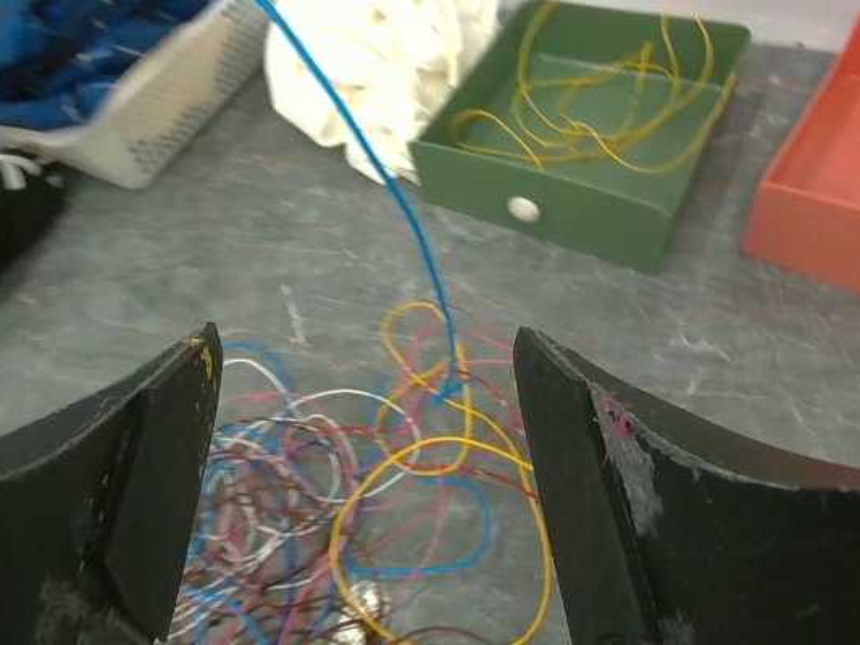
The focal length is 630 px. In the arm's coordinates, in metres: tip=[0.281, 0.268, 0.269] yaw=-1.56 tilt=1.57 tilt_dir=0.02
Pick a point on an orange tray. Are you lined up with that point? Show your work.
Orange tray: at (822, 221)
Going straight down, the gripper lands at: (485, 592)
Error right in the picture ≈ 0.219 m
Error up in the picture ≈ 0.167 m
Picture right, in the arm's axes = (cos(yaw), sin(yaw)) = (cos(-1.56), sin(-1.56)) = (0.011, -1.000)
Picture up, in the arm's axes = (-sin(yaw), cos(yaw)) = (1.000, 0.011)
Move = error right × picture right + error up × picture up = 0.219 × (0.011, -1.000) + 0.167 × (1.000, 0.011) = (0.169, -0.217) m
Target = tip + move = (0.281, 0.268) + (0.169, -0.217) = (0.450, 0.051) m
Length of the move = √(0.169² + (-0.217)²) = 0.275 m
Lined up (within 0.02 m)? 0.275 ≥ 0.02, so no
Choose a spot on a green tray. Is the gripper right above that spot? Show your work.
Green tray: at (607, 210)
Going straight down, the gripper lands at: (485, 592)
Error right in the picture ≈ 0.106 m
Error up in the picture ≈ 0.199 m
Picture right, in the arm's axes = (cos(yaw), sin(yaw)) = (cos(-1.56), sin(-1.56)) = (0.011, -1.000)
Picture up, in the arm's axes = (-sin(yaw), cos(yaw)) = (1.000, 0.011)
Move = error right × picture right + error up × picture up = 0.106 × (0.011, -1.000) + 0.199 × (1.000, 0.011) = (0.200, -0.104) m
Target = tip + move = (0.281, 0.268) + (0.200, -0.104) = (0.481, 0.164) m
Length of the move = √(0.200² + (-0.104)²) = 0.225 m
Lined up (within 0.02 m)? 0.225 ≥ 0.02, so no
